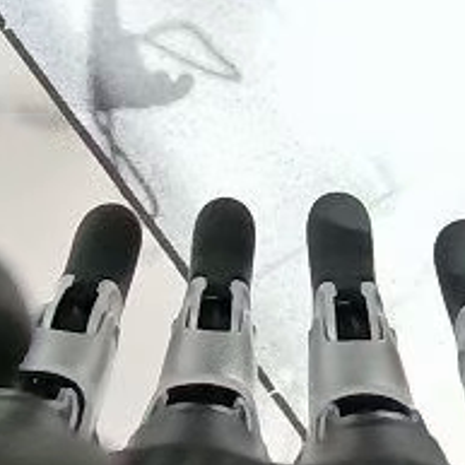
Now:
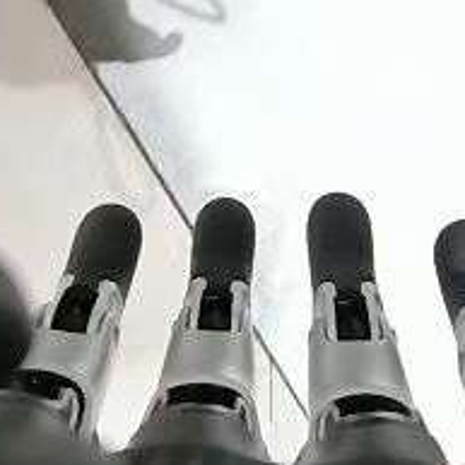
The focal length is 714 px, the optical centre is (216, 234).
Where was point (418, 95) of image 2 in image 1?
[430, 153]
